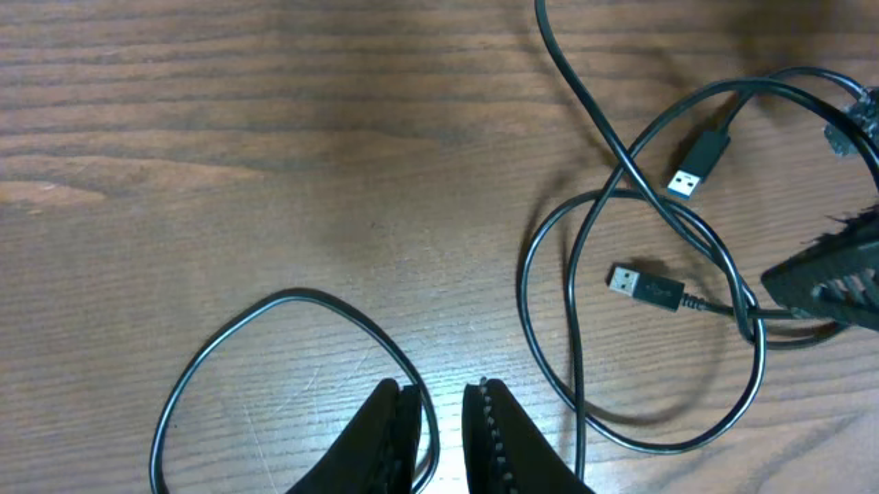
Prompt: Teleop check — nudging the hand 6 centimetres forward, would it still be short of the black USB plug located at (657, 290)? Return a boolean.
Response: true

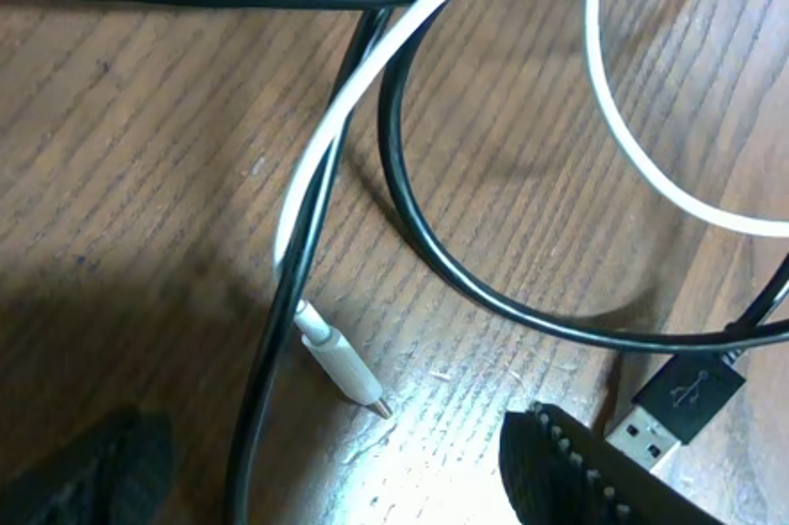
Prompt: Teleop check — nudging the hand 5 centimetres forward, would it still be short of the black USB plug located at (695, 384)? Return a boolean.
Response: false

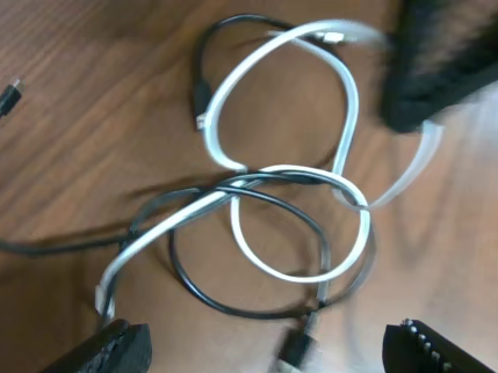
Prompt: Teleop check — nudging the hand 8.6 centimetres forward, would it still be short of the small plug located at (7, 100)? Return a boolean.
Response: true

